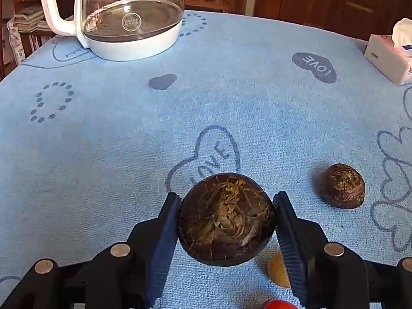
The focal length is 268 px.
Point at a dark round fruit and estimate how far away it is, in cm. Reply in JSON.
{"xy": [226, 219], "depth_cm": 10.1}
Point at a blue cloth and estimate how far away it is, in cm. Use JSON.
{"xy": [143, 148], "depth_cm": 22.6}
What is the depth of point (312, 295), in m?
0.064
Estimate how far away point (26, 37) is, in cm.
149.8
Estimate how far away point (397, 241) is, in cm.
18.0
